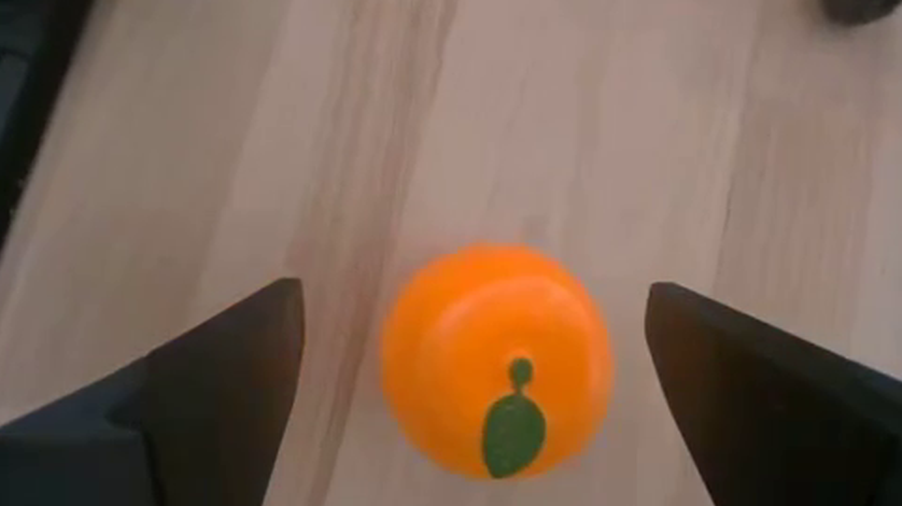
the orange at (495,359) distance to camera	11.9 centimeters
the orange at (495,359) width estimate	4.7 centimeters
